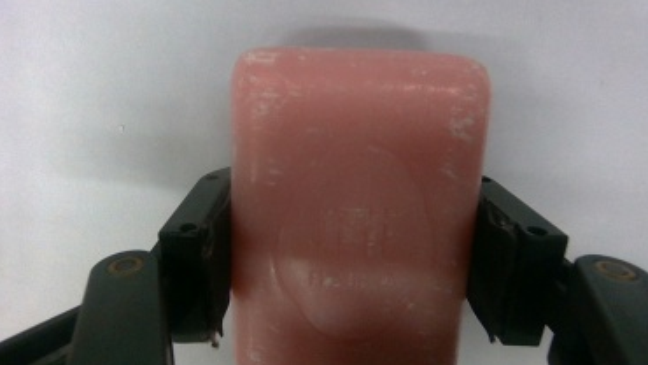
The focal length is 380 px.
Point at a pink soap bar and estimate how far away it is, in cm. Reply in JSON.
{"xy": [359, 121], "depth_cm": 6.5}
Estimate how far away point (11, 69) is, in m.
0.098
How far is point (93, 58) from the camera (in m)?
0.098
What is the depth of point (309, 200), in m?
0.068
